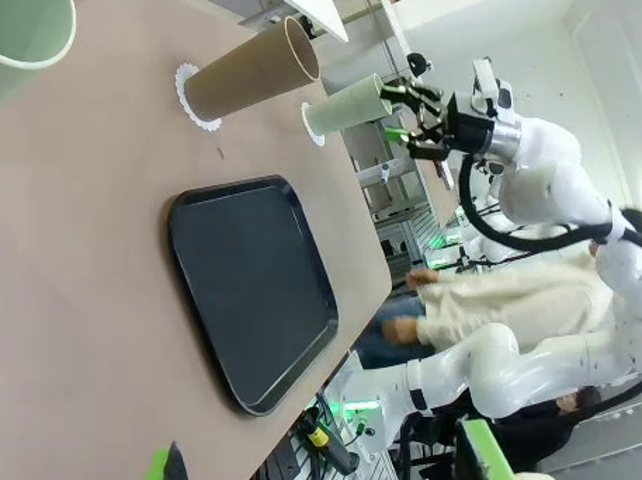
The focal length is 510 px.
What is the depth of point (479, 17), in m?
3.998
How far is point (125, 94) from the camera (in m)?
0.495
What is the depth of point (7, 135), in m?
0.342
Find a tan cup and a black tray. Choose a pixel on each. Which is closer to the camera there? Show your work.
Tan cup: at (277, 63), depth ≈ 56.2 cm
Black tray: at (242, 246), depth ≈ 63.2 cm
Comparison: 56.2 < 63.2
Closer to the camera: tan cup
